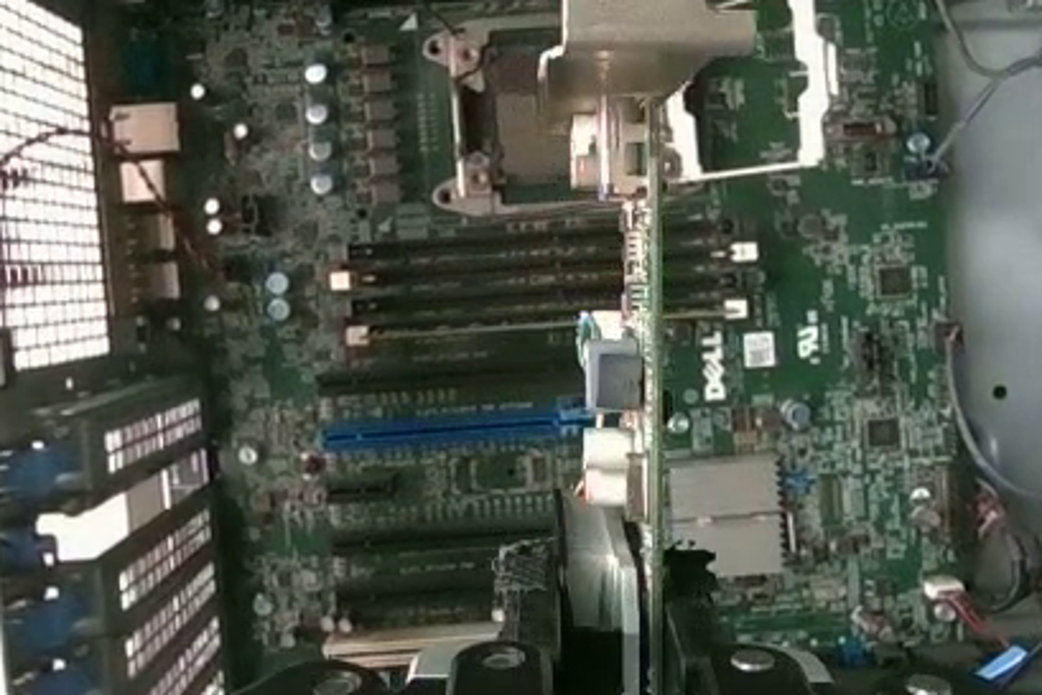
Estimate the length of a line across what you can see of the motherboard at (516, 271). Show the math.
Physical size: about 30.2 cm
Endpoints: (138, 285), (943, 257)
Size in pixels = sqrt((943 - 138)^2 + (285 - 257)^2) = 805 px
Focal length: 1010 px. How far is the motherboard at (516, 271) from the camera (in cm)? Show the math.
Distance from the camera = focal length * physical size / size in pixels = 1010 * 30.2 / 805 = 37.9 cm
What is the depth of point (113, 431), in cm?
29.3
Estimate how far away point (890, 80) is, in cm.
38.3
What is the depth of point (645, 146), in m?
0.143
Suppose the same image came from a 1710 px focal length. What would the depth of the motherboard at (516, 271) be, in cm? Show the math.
Distance from the camera = focal length * physical size / size in pixels = 1710 * 30.2 / 805 = 64.2 cm
